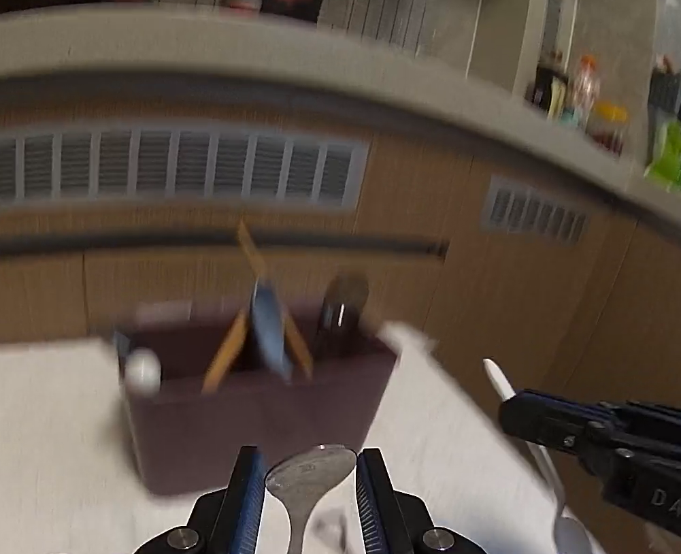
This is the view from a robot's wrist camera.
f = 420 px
(1) Estimate depth: point (431, 286).
Solution: 57.6 centimeters.
(2) Looking at this photo, is point (47, 208) or point (588, 231) farther from where the picture was taken?
Solution: Point (588, 231).
(3) Estimate the camera's range to point (516, 163).
Solution: 54.9 centimeters.
(4) Judging by depth only, is point (362, 418) nearer to the viewer than point (521, 152)? (yes/no)
Solution: Yes.
